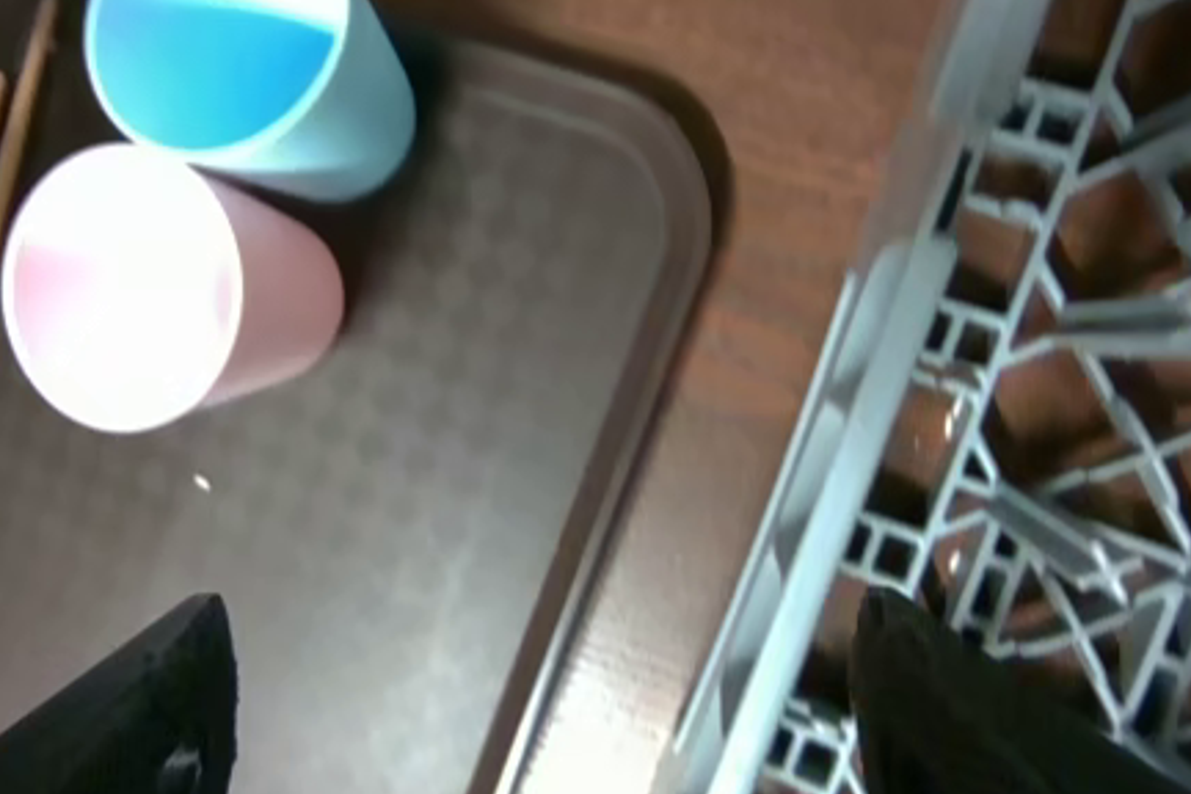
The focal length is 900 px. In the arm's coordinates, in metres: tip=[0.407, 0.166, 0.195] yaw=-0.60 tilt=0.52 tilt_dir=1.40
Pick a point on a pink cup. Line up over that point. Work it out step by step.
Pink cup: pixel (114, 293)
Where the gripper would land: (695, 472)
Error right in the picture ~ -0.158 m
Error up in the picture ~ 0.053 m
Picture right, in the arm's axes = (cos(yaw), sin(yaw)) = (cos(-0.60), sin(-0.60)) = (0.825, -0.565)
Picture up, in the arm's axes = (-sin(yaw), cos(yaw)) = (0.565, 0.825)
Move = error right * picture right + error up * picture up = -0.158 * (0.825, -0.565) + 0.053 * (0.565, 0.825) = (-0.100, 0.133) m
New position = tip + move = (0.407, 0.166) + (-0.100, 0.133) = (0.307, 0.299) m
Length of the move = sqrt((-0.100)**2 + 0.133**2) = 0.166 m
Lined up to begin with (within 0.02 m)? 0.166 >= 0.02, so no
